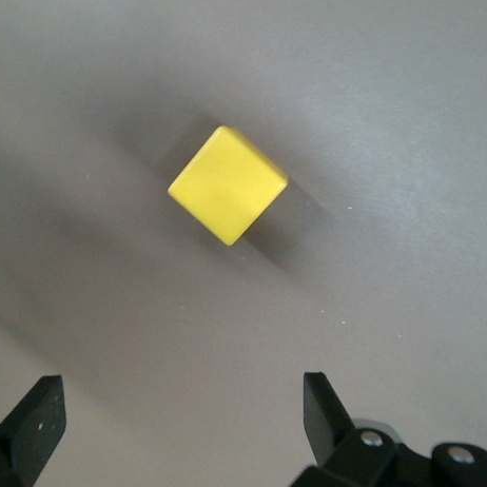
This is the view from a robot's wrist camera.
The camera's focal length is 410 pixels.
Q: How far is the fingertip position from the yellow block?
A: 0.116 m.
